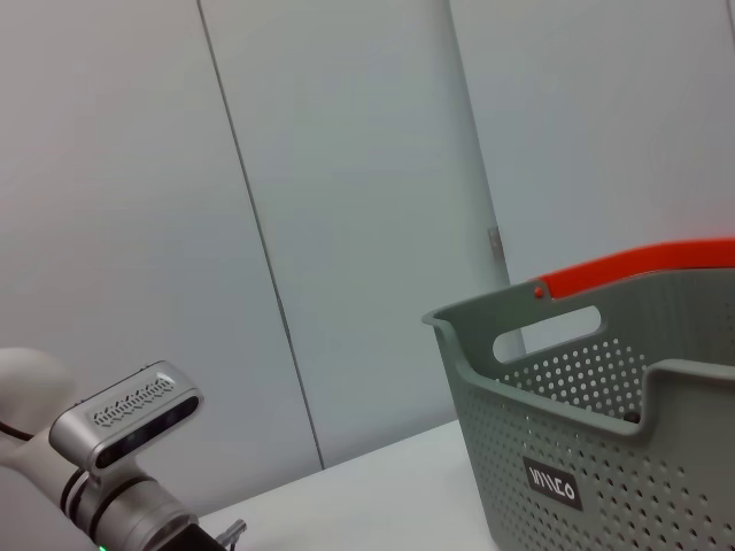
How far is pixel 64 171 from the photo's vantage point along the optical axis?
30.32 inches

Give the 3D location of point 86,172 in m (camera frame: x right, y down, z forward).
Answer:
(-0.319, -0.116, 0.777)

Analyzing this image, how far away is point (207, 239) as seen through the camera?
32.29 inches

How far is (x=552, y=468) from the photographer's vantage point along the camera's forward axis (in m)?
0.417

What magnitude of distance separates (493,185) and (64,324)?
21.17 inches

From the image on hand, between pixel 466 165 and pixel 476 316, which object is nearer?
pixel 476 316

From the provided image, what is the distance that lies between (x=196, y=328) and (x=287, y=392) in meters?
0.135

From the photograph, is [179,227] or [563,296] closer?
[563,296]

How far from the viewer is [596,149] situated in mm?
718

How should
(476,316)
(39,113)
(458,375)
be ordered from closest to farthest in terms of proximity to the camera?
(458,375), (476,316), (39,113)

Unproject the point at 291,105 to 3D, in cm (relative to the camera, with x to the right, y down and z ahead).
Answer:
(-10.1, -20.8, 84.2)

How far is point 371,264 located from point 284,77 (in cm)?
25.1

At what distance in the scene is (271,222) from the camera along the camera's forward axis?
2.765 feet

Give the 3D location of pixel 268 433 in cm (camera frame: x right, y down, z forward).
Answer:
(-13.0, 19.1, 85.2)

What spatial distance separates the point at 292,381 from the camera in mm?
859

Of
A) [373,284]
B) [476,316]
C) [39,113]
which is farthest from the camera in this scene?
[373,284]

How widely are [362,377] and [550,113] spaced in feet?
1.282

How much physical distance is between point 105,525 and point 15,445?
91mm

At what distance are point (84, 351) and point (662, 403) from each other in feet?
2.152

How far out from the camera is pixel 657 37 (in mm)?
617

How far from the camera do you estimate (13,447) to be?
0.498 metres

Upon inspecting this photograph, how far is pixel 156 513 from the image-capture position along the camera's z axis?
1.550ft
